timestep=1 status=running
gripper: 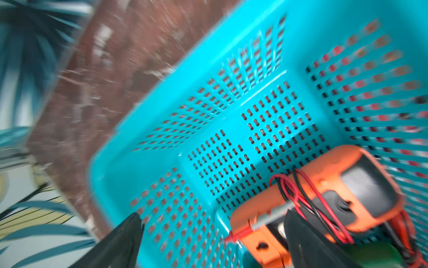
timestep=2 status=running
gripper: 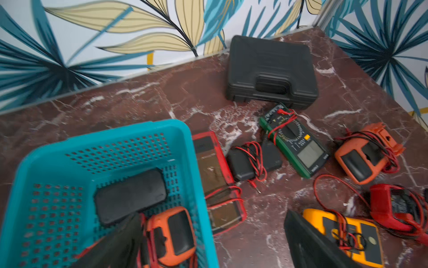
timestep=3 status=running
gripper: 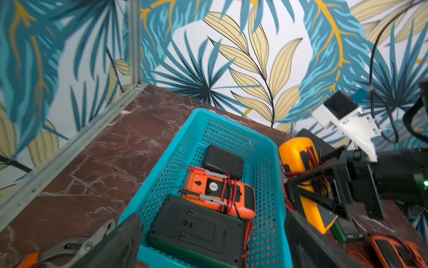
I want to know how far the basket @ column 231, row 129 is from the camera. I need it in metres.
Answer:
0.451 m
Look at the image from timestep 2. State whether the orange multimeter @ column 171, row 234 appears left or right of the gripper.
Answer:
left
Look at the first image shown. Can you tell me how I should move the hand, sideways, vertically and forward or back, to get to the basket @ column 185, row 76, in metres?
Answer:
left by 0.021 m; up by 0.073 m; forward by 0.052 m
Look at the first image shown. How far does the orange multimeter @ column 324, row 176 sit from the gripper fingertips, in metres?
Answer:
0.123 m
